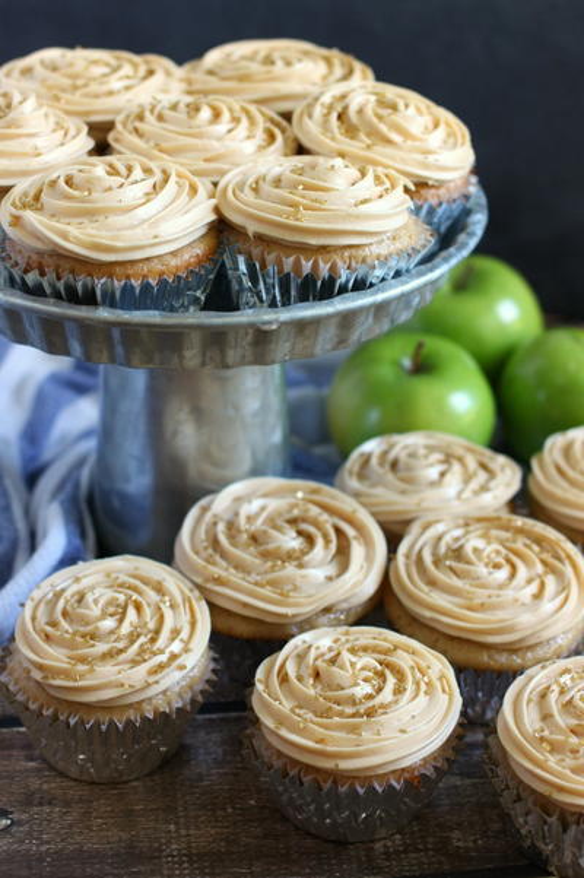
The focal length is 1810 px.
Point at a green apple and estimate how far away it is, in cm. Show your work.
Pixel: (409, 390)
Opposite edges: (329, 393), (489, 387)
Size in the image = sqrt((489 - 329)^2 + (393 - 387)^2) = 160 px
Actual size: about 7.1 cm
Depth = focal length * actual size / size in the image = 1810 * 7.1 / 160 = 80.3 cm
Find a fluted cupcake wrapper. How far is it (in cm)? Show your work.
Pixel: (348, 796)
Opposite edges: (269, 789), (427, 801)
Size in the image = sqrt((427 - 269)^2 + (801 - 789)^2) = 158 px
Actual size: about 5.2 cm
Depth = focal length * actual size / size in the image = 1810 * 5.2 / 158 = 59.6 cm
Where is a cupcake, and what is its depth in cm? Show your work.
Pixel: (352, 729)
Opposite edges: (301, 827), (403, 637)
Size in the image = sqrt((403 - 301)^2 + (827 - 637)^2) = 216 px
Actual size: about 7.1 cm
Depth = focal length * actual size / size in the image = 1810 * 7.1 / 216 = 59.5 cm
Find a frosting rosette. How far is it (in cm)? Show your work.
Pixel: (281, 550)
Opposite edges: (175, 542), (386, 555)
Size in the image = sqrt((386 - 175)^2 + (555 - 542)^2) = 211 px
Actual size: about 7.8 cm
Depth = focal length * actual size / size in the image = 1810 * 7.8 / 211 = 66.9 cm
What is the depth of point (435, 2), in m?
0.939
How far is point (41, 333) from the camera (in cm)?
62.2
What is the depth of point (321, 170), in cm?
64.3
